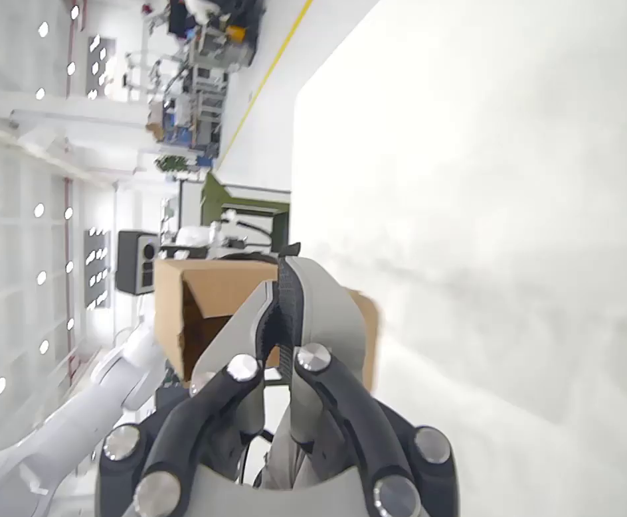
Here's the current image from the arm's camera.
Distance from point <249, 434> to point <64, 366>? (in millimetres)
about 6706mm
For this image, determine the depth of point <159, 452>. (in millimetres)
about 60mm
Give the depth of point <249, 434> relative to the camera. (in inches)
about 3.4in
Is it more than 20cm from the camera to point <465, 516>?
yes
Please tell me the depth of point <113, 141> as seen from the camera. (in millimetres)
about 4234mm
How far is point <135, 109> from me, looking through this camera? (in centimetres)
about 422.7cm
